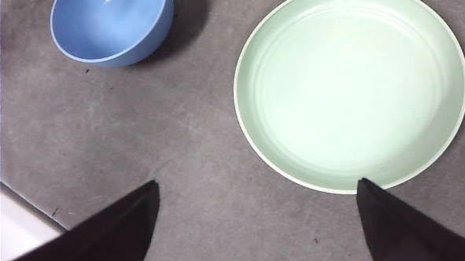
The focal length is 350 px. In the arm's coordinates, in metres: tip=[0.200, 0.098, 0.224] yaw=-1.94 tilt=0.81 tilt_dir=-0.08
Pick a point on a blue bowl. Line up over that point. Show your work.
Blue bowl: at (112, 26)
Spot straight below the gripper: (323, 229)
Gap right in the image ≈ -0.228 m
Gap up in the image ≈ 0.224 m
Image right, in the arm's axes = (cos(yaw), sin(yaw)) = (cos(-1.94), sin(-1.94)) = (-0.361, -0.933)
Image up, in the arm's axes = (-sin(yaw), cos(yaw)) = (0.933, -0.361)
Move = gap right × image right + gap up × image up = -0.228 × (-0.361, -0.933) + 0.224 × (0.933, -0.361) = (0.291, 0.132) m
Target = tip + move = (0.200, 0.098) + (0.291, 0.132) = (0.491, 0.230) m
Length of the move = √(0.291² + 0.132²) = 0.320 m
Lined up to begin with (within 0.02 m)? 0.320 ≥ 0.02, so no
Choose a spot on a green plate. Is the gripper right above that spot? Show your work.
Green plate: at (352, 77)
Spot straight below the gripper: (323, 229)
Gap right in the image ≈ 0.035 m
Gap up in the image ≈ 0.136 m
Image right, in the arm's axes = (cos(yaw), sin(yaw)) = (cos(-1.94), sin(-1.94)) = (-0.361, -0.933)
Image up, in the arm's axes = (-sin(yaw), cos(yaw)) = (0.933, -0.361)
Move = gap right × image right + gap up × image up = 0.035 × (-0.361, -0.933) + 0.136 × (0.933, -0.361) = (0.114, -0.082) m
Target = tip + move = (0.200, 0.098) + (0.114, -0.082) = (0.314, 0.016) m
Length of the move = √(0.114² + (-0.082)²) = 0.140 m
Lined up (within 0.02 m)? 0.140 ≥ 0.02, so no
